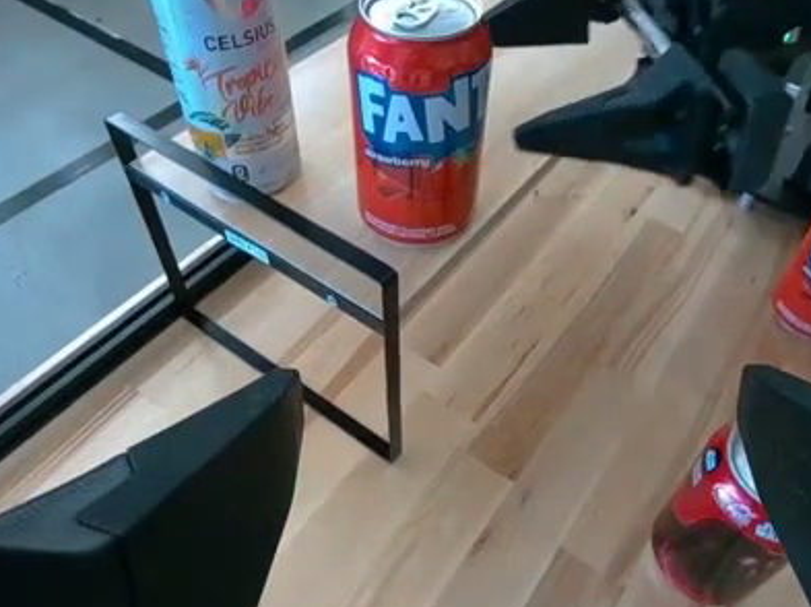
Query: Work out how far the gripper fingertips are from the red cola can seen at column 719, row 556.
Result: About 11.5 inches from the red cola can seen at column 719, row 556.
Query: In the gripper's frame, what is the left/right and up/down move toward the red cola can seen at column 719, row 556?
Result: The alignment correction needed for the red cola can seen at column 719, row 556 in the end effector's frame is 4.8 inches to the right and 7.6 inches down.
